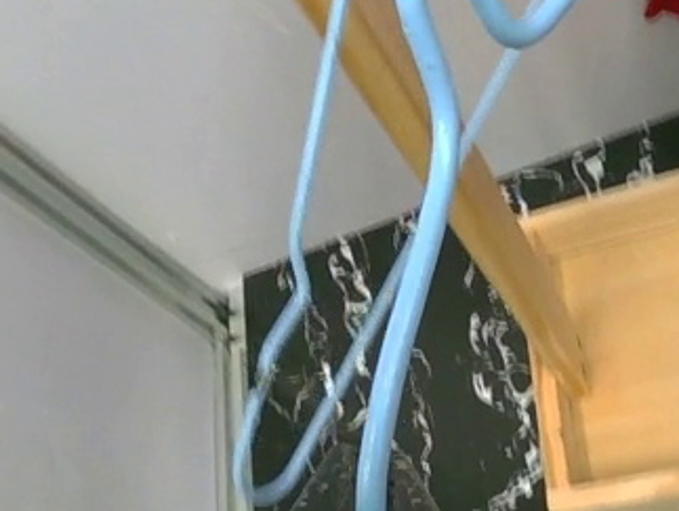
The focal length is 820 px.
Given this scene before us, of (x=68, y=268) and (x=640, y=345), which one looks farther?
(x=68, y=268)

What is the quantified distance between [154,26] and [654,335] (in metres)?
0.412

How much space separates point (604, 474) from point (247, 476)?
0.307 meters

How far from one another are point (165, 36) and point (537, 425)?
38.2cm

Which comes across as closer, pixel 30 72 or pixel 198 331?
pixel 30 72

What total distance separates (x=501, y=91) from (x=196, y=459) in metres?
0.415

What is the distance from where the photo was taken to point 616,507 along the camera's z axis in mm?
505

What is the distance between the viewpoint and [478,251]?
16.34 inches

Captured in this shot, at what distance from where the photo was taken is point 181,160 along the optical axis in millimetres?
682

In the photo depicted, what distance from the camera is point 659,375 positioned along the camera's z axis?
0.571 metres

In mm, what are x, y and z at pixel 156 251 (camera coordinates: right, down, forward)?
(-166, -2, 767)

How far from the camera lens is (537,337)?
502 millimetres

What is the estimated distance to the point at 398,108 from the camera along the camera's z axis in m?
0.322

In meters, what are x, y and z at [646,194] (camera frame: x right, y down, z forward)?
(0.229, -0.045, 0.609)

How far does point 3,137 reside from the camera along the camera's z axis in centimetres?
63.2

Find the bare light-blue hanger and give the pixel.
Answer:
[429, 209]

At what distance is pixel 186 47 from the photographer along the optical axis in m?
0.590

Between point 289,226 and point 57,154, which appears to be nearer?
point 57,154
